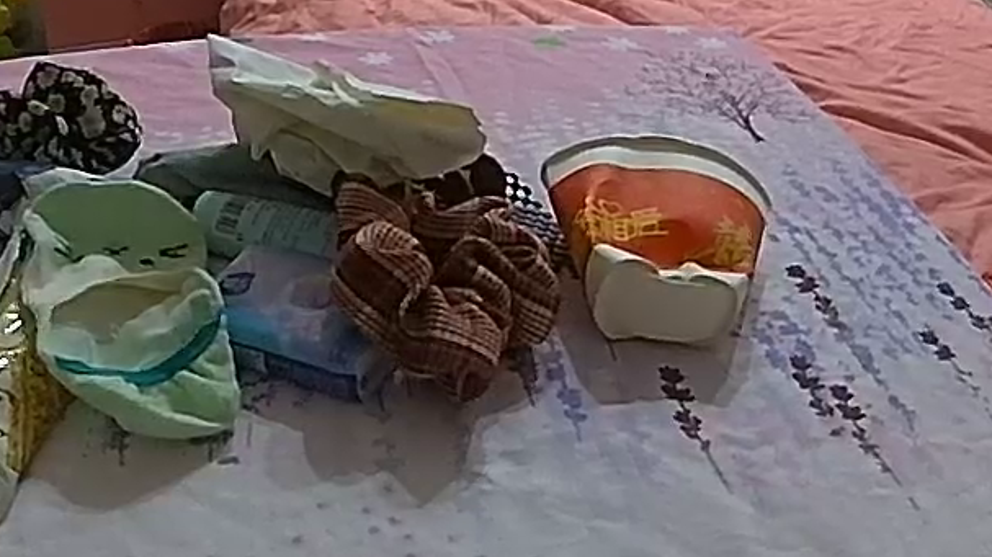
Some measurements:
If the camera rolled a full turn around its lens axis, which side of the image would the green sock at (x=129, y=316) be on, right or left?
Left
Suppose a tracker confused the two and placed the brown plaid scrunchie at the green sock at (x=129, y=316)'s location. In the image, is its error toward the left or right?
Left
